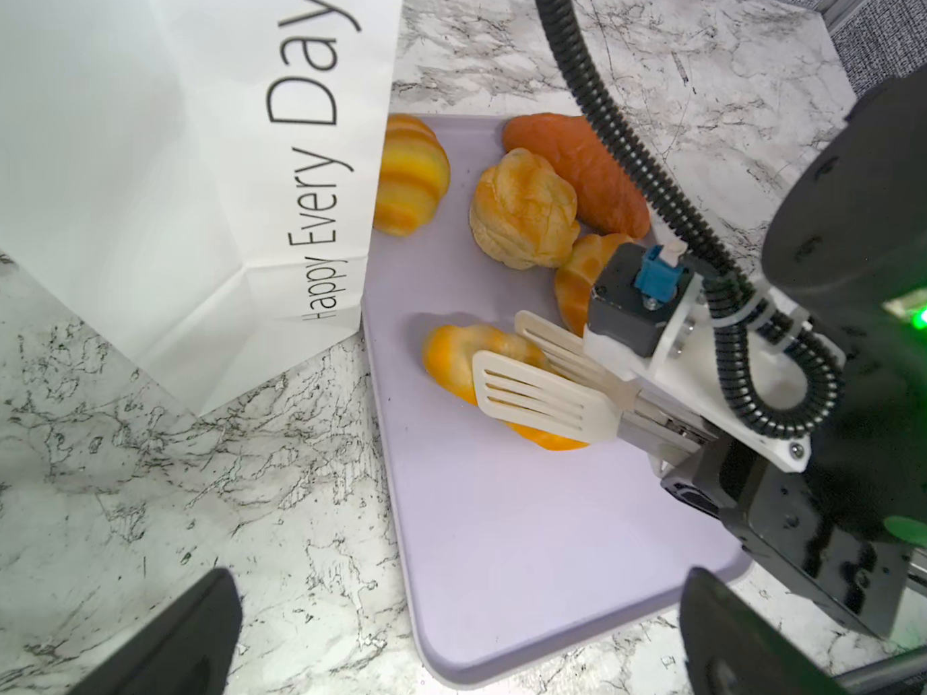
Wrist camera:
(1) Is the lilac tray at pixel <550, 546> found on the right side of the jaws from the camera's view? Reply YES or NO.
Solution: YES
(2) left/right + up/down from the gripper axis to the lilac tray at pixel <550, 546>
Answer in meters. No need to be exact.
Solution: You'd move 0.07m right and 0.17m down.
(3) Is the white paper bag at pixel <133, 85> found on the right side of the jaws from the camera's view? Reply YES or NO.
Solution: NO
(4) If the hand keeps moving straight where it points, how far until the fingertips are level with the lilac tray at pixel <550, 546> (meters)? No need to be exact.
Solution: About 0.15m.
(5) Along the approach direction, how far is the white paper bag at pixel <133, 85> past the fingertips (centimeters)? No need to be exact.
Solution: 5cm or so.
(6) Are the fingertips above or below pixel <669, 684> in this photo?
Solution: In the photo, the fingertips are above pixel <669, 684>.
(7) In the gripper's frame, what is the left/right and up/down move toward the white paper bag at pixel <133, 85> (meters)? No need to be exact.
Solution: Go 0.07m left and 0.09m up.
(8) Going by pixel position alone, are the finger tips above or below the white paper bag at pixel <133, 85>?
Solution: The finger tips appear below the white paper bag at pixel <133, 85> in the image.
